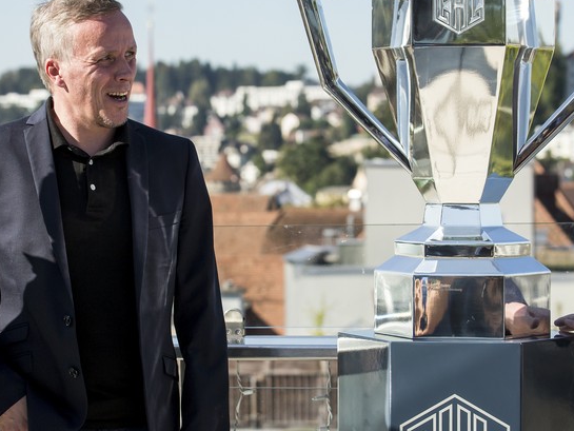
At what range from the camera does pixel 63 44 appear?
9.01 ft

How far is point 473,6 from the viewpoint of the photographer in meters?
2.50

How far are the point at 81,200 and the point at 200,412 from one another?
54cm

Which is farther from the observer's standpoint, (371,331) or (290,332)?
(290,332)

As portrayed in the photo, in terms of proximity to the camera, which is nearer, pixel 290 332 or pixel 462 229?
pixel 462 229

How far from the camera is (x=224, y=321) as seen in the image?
9.48ft

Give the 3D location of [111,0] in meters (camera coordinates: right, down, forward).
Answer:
(-0.39, -0.48, 2.79)

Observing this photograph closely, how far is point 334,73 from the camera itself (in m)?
2.72

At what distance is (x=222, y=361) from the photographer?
284 cm

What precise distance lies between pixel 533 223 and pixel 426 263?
82 centimetres

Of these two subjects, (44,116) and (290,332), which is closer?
(44,116)

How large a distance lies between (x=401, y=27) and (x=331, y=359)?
3.17 ft

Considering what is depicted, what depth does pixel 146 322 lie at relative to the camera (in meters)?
2.71

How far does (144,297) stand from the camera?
8.89 ft

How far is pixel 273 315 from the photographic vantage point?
3618cm

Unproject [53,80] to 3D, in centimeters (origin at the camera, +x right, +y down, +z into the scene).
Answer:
(-52, -30, 281)

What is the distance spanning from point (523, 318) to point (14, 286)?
108cm

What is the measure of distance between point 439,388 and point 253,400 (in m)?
0.97

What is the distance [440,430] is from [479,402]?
0.10 metres

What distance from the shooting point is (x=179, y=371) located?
3.18m

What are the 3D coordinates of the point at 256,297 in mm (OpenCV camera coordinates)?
(-800, 2160, 32844)
